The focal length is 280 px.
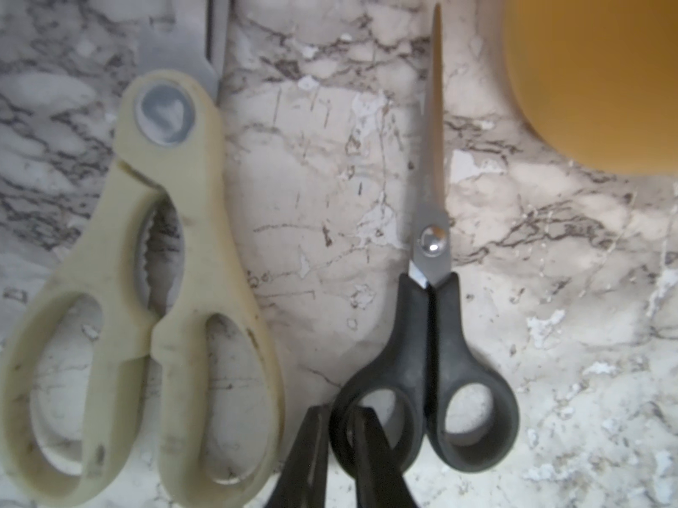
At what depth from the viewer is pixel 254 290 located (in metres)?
0.093

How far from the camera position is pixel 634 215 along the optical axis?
0.333 feet

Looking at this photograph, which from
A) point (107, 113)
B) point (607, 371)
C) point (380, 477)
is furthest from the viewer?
point (607, 371)

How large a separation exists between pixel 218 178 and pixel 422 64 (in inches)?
2.82

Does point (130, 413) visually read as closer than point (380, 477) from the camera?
No

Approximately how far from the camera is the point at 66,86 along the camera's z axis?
0.271ft

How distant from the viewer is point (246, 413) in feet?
0.316

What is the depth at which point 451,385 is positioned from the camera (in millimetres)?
92

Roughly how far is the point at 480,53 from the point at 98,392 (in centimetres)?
15.2

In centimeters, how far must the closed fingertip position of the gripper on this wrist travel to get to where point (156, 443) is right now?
6.2

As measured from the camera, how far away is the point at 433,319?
9.0 centimetres

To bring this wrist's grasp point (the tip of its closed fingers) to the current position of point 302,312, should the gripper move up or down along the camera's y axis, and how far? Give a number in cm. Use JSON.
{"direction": "up", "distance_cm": 3.3}

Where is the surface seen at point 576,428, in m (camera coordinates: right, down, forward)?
(0.090, 0.062, 0.107)

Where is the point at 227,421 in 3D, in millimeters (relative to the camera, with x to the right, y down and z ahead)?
(-38, 53, 96)

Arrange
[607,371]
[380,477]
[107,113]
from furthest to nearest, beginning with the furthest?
[607,371], [107,113], [380,477]

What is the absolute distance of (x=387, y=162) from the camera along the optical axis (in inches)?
3.68

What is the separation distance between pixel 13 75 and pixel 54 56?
0.044 feet

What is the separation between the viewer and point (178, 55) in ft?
0.271

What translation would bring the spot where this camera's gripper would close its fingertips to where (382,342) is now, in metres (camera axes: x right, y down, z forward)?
(0.015, -0.023, 0.004)

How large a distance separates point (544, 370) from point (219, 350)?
116 mm

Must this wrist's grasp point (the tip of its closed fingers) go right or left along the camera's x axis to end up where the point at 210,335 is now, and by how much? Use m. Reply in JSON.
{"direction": "left", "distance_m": 0.042}

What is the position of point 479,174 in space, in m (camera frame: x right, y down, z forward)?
(0.047, -0.025, 0.096)

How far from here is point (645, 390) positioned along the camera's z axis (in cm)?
10.8

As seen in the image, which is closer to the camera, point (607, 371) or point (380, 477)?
point (380, 477)

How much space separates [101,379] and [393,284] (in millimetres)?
91

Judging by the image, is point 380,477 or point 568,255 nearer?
point 380,477

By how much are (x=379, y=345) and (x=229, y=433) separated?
58 mm
